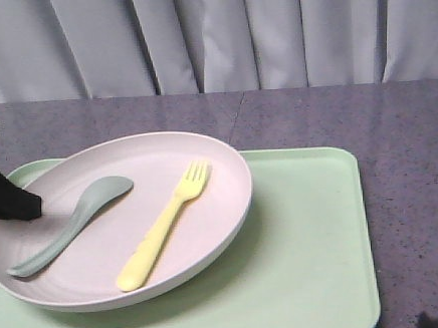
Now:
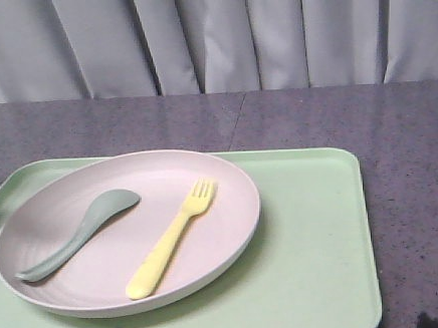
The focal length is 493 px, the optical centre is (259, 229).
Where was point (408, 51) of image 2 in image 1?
[407, 50]
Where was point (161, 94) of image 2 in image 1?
[159, 94]
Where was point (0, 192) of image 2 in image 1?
out of view
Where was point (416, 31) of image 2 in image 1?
[414, 30]
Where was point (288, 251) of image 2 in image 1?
[287, 250]
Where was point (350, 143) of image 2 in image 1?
[348, 143]
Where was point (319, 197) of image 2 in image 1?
[318, 196]
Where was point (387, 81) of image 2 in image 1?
[385, 81]
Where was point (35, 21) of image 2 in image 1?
[33, 21]
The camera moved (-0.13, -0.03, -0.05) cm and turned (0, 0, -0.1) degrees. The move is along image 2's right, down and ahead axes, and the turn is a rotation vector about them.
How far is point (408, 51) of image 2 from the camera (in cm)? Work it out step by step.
Match in image 1: (407, 50)
Lens distortion: small
Corrected for the turn = (407, 50) rotated by (0, 0, 0.1) degrees = (407, 50)
Parallax in x = 407 - 408 = -1 px, too small to triangulate
Depth by eye ≈ 65.5 cm
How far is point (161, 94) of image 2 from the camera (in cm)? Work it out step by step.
Match in image 1: (159, 94)
Lens distortion: small
Corrected for the turn = (159, 94) rotated by (0, 0, 0.1) degrees = (159, 94)
Parallax in x = 159 - 161 = -2 px, too small to triangulate
Depth by eye ≈ 74.2 cm
